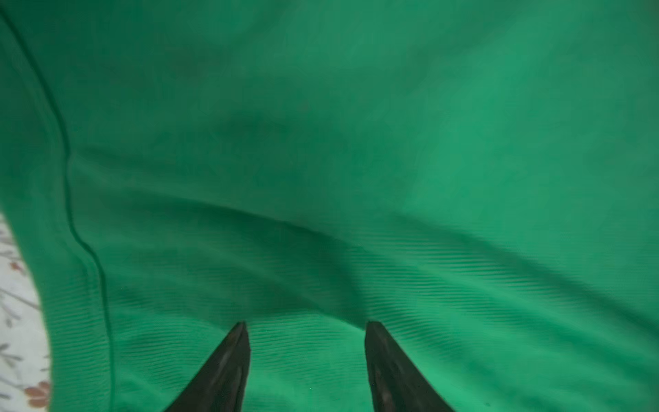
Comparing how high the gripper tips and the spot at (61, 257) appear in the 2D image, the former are lower.
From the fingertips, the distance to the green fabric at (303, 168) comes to 64 mm.
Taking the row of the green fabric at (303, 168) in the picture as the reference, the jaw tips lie below it.
